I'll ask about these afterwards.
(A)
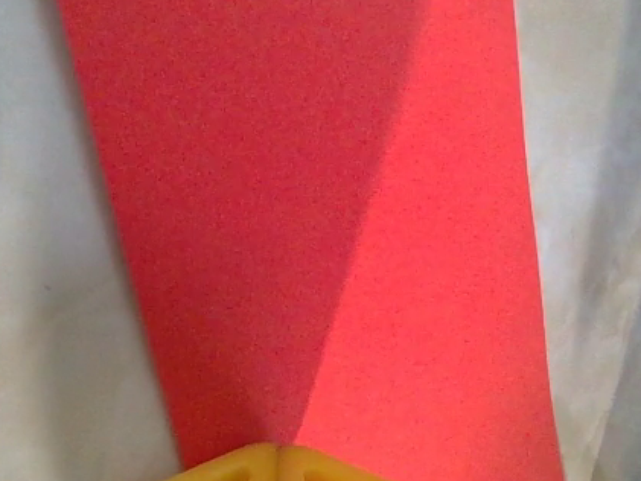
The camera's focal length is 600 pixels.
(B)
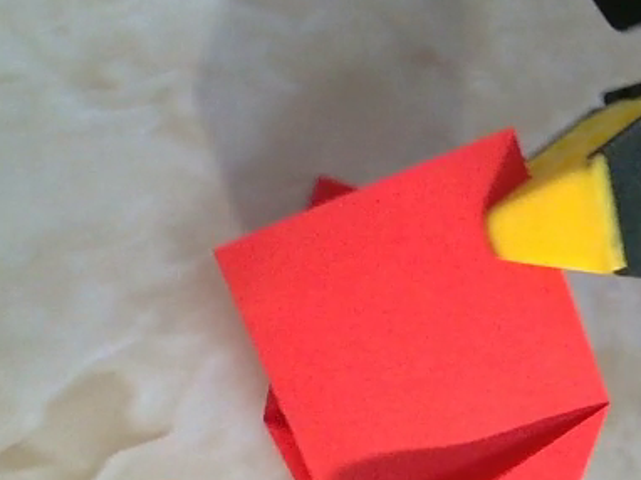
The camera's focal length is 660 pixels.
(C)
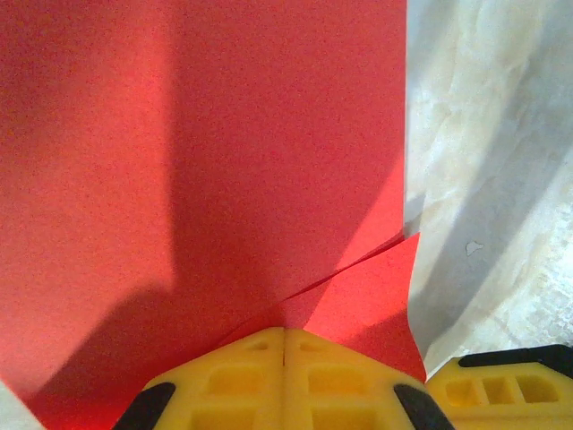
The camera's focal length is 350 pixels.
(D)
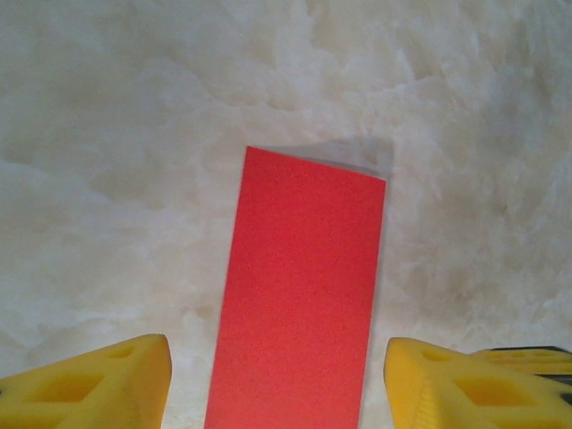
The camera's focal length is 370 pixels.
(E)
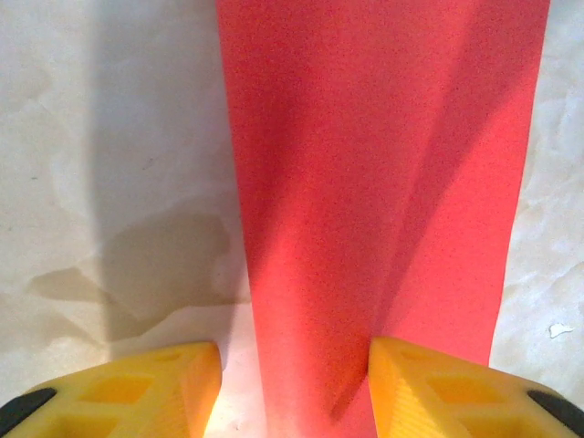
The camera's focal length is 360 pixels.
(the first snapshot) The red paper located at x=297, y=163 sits 3.7 inches from the camera.
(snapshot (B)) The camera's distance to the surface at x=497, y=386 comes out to 7.6 inches.
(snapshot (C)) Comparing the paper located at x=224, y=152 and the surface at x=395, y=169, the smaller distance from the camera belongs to the paper located at x=224, y=152.
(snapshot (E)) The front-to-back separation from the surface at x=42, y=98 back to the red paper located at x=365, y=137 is 0.9 inches.
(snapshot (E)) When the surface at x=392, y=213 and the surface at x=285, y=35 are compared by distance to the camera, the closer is the surface at x=285, y=35.
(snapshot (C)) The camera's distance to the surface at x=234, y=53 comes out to 2.4 inches.
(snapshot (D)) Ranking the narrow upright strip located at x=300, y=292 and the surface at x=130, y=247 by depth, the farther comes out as the narrow upright strip located at x=300, y=292.
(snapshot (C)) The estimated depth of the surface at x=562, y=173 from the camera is 7.3 inches.
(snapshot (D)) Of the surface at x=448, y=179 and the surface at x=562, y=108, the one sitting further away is the surface at x=562, y=108.
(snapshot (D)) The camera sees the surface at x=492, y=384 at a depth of 2.8 inches.
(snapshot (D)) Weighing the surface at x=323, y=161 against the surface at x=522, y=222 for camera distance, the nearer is the surface at x=323, y=161.
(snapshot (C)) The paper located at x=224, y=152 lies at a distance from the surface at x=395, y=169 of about 2.1 inches.
